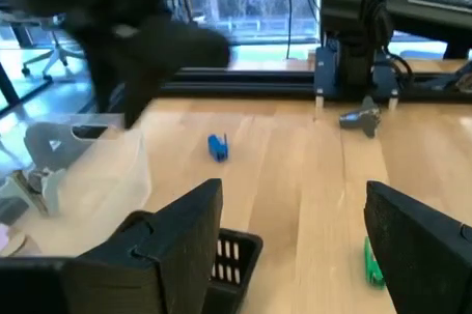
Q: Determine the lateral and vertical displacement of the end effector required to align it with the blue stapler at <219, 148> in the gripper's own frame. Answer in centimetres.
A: left 6.2, then down 10.0
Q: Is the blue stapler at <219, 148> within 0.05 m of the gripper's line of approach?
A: no
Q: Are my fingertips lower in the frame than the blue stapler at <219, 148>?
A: yes
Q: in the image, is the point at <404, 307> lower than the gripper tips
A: yes
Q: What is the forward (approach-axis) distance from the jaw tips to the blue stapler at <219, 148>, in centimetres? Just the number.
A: 28.5
